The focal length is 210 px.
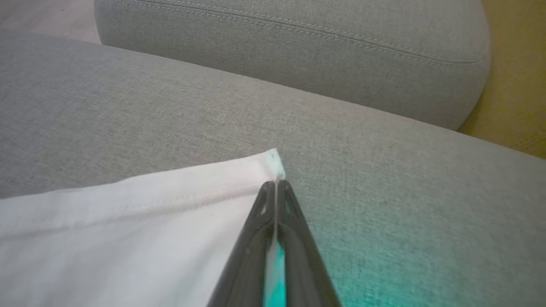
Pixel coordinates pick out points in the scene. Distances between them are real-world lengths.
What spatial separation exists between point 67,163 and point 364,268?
0.151 metres

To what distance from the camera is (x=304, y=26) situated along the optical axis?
0.766 feet

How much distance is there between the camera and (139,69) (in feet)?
0.483

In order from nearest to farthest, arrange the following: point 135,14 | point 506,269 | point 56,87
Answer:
point 506,269, point 56,87, point 135,14

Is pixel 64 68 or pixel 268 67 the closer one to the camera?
pixel 64 68

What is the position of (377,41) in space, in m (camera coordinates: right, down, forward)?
(0.114, -0.142, 0.227)

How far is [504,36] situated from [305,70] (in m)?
0.277

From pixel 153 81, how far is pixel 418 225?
0.580 ft

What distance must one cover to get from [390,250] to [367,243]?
0.010 m

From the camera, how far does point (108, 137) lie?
0.376 feet

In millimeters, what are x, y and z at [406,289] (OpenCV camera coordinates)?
(54, 48, 83)

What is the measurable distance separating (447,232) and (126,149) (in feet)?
0.540

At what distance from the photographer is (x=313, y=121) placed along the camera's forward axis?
5.10 inches

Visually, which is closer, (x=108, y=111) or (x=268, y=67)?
(x=108, y=111)

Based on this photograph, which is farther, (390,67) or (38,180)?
(390,67)

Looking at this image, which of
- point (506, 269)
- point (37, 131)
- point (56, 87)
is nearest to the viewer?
point (506, 269)

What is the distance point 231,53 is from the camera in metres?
0.261

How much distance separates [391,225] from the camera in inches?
3.77

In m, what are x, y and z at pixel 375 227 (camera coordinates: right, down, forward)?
(0.046, 0.026, 0.095)

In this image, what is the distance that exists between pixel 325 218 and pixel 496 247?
81 millimetres

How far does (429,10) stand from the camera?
229 millimetres

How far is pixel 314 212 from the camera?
9.7 centimetres

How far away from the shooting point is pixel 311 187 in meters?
0.104
